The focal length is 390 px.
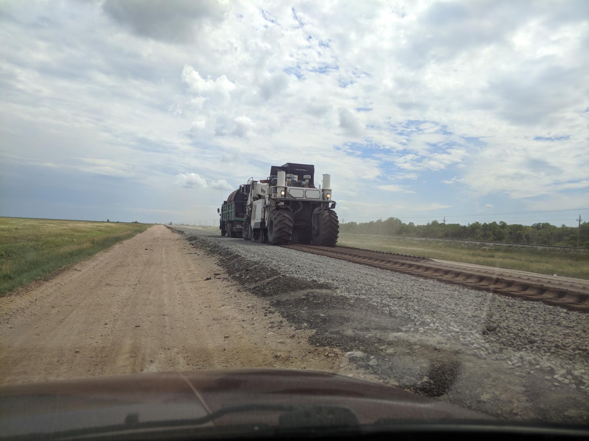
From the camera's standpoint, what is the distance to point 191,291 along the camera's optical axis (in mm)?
9305

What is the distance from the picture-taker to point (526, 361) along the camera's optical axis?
4148 millimetres

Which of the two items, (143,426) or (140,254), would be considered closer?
(143,426)

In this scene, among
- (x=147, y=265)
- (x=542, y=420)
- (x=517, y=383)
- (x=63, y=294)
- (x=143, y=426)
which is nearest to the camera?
(x=143, y=426)

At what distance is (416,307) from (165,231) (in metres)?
58.6

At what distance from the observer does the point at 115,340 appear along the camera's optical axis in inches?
213

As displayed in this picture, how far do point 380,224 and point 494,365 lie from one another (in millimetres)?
59098

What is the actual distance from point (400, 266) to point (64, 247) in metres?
19.2

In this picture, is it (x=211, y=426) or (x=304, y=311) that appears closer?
(x=211, y=426)

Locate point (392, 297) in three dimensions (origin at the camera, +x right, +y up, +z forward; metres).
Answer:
(1.81, -1.43, 7.25)

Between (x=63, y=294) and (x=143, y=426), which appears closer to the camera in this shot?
(x=143, y=426)

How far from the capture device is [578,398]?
3354mm

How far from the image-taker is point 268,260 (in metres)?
12.6

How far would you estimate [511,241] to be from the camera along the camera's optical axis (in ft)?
136

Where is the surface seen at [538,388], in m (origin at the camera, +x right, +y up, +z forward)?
(2.18, -1.51, 3.53)

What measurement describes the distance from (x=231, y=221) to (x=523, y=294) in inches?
933

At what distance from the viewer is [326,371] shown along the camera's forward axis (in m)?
4.28

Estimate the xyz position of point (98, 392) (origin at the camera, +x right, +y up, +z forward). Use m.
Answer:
(-1.12, -0.99, 2.26)

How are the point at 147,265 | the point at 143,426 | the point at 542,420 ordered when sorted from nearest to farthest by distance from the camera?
the point at 143,426, the point at 542,420, the point at 147,265

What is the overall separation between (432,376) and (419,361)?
37 centimetres

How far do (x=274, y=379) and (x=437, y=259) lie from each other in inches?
809

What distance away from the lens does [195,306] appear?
304 inches

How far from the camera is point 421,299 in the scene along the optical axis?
713 centimetres
